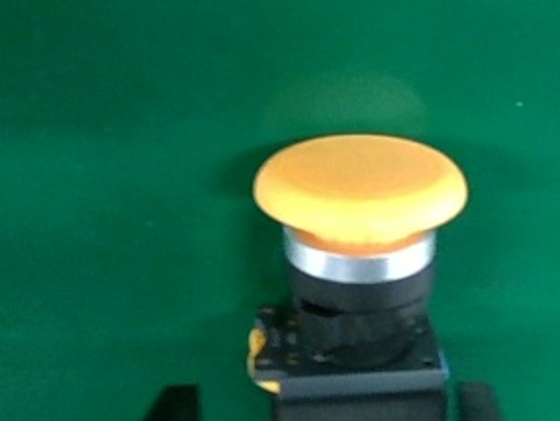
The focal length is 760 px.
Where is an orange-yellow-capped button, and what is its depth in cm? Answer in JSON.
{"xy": [359, 194], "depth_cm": 13.9}
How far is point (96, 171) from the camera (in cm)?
15.3
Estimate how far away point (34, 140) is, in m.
0.150
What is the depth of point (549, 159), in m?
0.163
